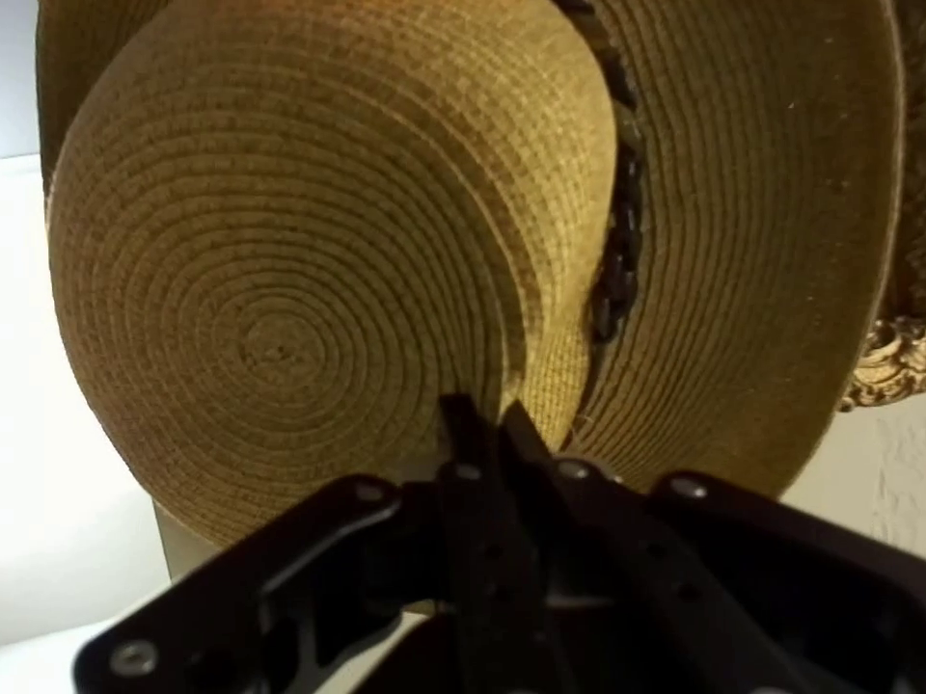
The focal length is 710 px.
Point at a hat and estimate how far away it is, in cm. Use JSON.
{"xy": [341, 170], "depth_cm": 14.7}
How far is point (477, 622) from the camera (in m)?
0.082
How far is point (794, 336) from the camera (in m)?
0.206
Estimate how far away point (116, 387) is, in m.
0.186
